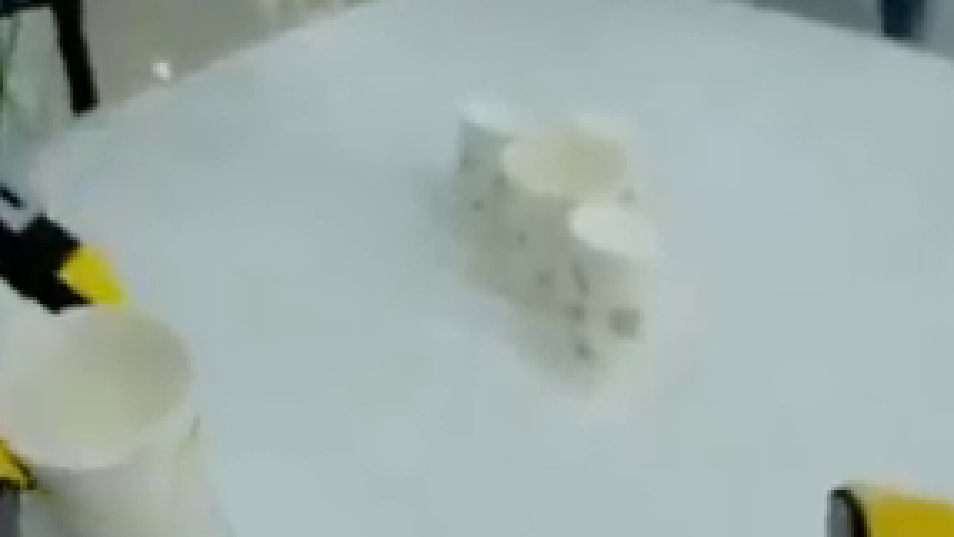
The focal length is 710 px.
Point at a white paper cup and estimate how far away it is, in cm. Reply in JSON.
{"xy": [615, 245], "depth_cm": 32.5}
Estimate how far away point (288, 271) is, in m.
0.449
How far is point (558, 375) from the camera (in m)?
0.362
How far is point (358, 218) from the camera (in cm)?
50.3
